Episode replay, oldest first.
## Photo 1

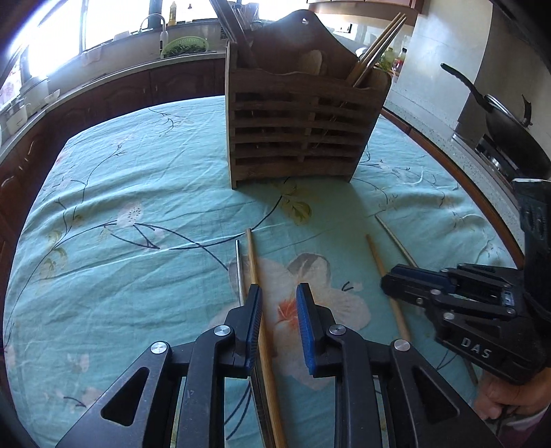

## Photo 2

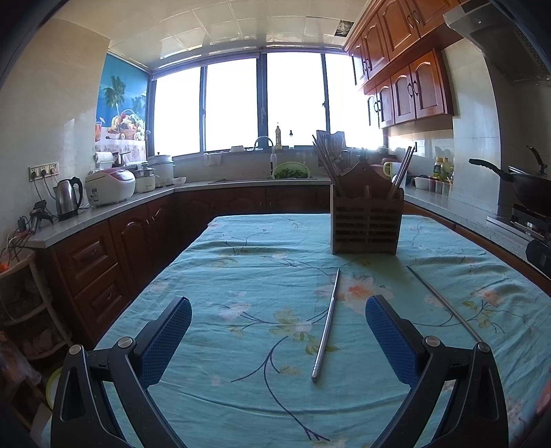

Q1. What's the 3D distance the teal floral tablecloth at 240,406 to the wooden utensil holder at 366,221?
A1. 350 mm.

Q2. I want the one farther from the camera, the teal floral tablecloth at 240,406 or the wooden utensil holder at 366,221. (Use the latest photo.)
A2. The wooden utensil holder.

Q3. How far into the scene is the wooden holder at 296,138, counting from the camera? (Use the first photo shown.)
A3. 191 mm.

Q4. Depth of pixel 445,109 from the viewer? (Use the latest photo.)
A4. 758 mm.

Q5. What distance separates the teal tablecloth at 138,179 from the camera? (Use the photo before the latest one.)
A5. 209 mm.

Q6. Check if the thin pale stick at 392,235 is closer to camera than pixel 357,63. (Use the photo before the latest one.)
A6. No.

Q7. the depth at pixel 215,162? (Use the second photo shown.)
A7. 1770 mm.

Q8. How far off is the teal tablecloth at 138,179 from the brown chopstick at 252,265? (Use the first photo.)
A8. 170 mm.

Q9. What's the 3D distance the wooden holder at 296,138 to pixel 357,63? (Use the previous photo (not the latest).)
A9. 98 mm.

